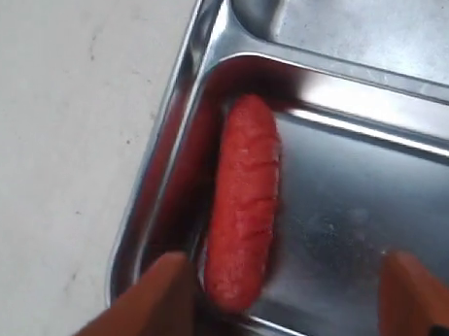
The sausage at pixel 248,171 lies ahead of the gripper tips, along the gripper axis, by 0.090 metres.
I need to move sideways to line up with the sausage at pixel 248,171, and the move is 0.016 metres to the left.
